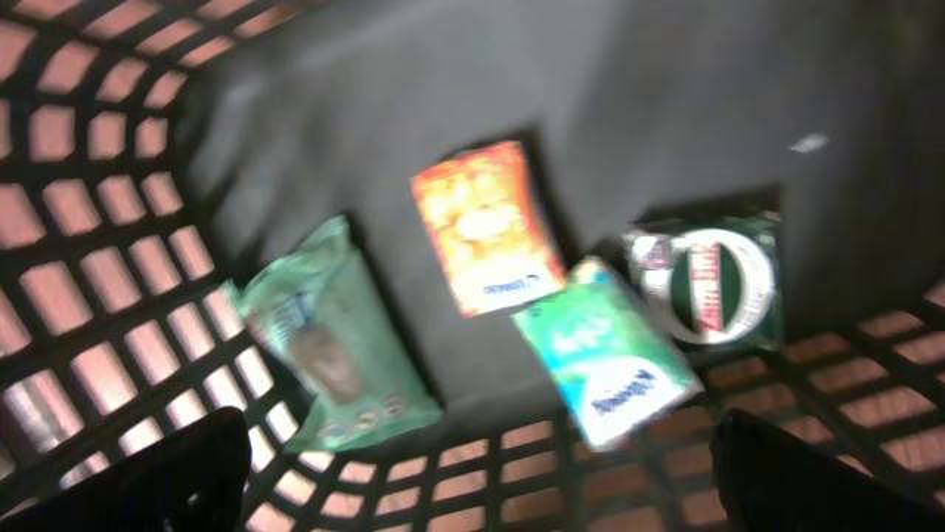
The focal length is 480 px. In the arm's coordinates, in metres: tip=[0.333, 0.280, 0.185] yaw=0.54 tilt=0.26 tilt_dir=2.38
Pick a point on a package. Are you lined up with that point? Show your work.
Package: at (483, 220)
Where the gripper would land: (493, 279)
Offset right in the picture ~ -0.005 m
Offset up in the picture ~ 0.028 m
Picture right, in the arm's axes = (cos(yaw), sin(yaw)) = (cos(0.54), sin(0.54)) = (0.858, 0.514)
Picture up, in the arm's axes = (-sin(yaw), cos(yaw)) = (-0.514, 0.858)
Move = offset right * picture right + offset up * picture up = -0.005 * (0.858, 0.514) + 0.028 * (-0.514, 0.858) = (-0.019, 0.021) m
New position = tip + move = (0.333, 0.280) + (-0.019, 0.021) = (0.314, 0.301) m
Length of the move = sqrt((-0.019)**2 + 0.021**2) = 0.028 m
Lined up (within 0.02 m)? 0.028 >= 0.02, so no
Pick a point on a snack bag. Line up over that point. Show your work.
Snack bag: at (622, 374)
Where the gripper would land: (493, 279)
Offset right in the picture ~ 0.057 m
Offset up in the picture ~ -0.034 m
Picture right, in the arm's axes = (cos(yaw), sin(yaw)) = (cos(0.54), sin(0.54)) = (0.858, 0.514)
Picture up, in the arm's axes = (-sin(yaw), cos(yaw)) = (-0.514, 0.858)
Move = offset right * picture right + offset up * picture up = 0.057 * (0.858, 0.514) + (-0.034) * (-0.514, 0.858) = (0.066, 0.000) m
New position = tip + move = (0.333, 0.280) + (0.066, 0.000) = (0.399, 0.280) m
Length of the move = sqrt(0.066**2 + 0.000**2) = 0.066 m
Lined up before the move (within 0.02 m)? 0.066 >= 0.02, so no
